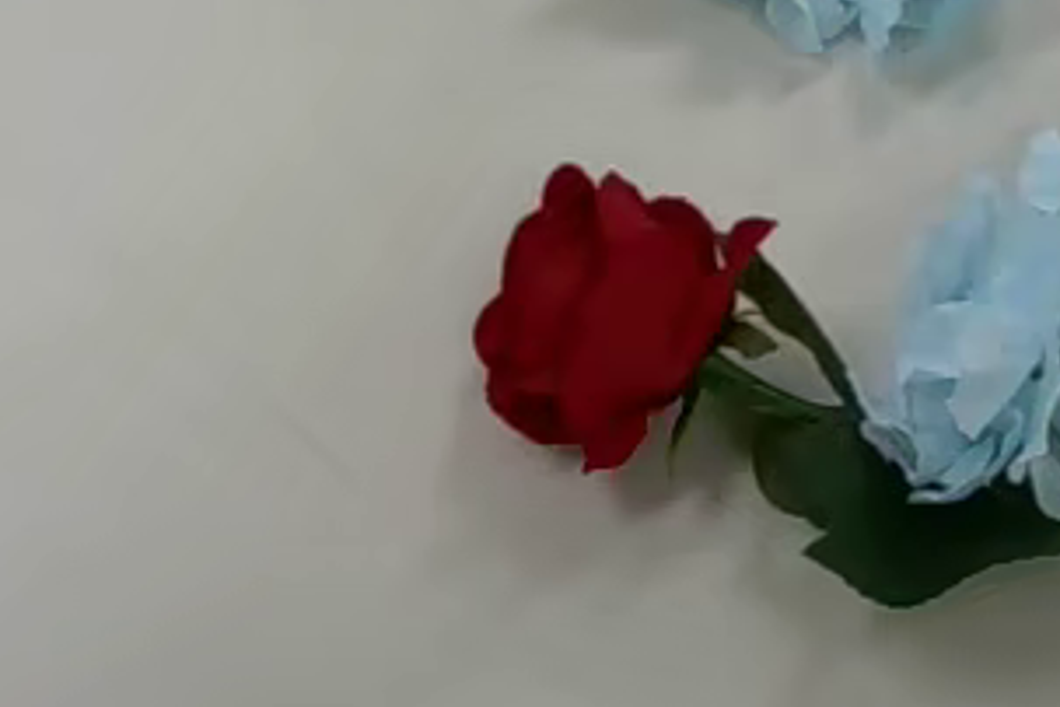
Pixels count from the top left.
1. What's the grasp width for the red flower located at (592, 313)? Give it in cm.
6.2cm
2. How much is the distance from the blue flower located at (1016, 334) to the red flower located at (592, 313)? Give it in cm.
10.9cm
3. How far is the red flower located at (592, 313) from where the picture was taken? Give it in cm.
36.6cm
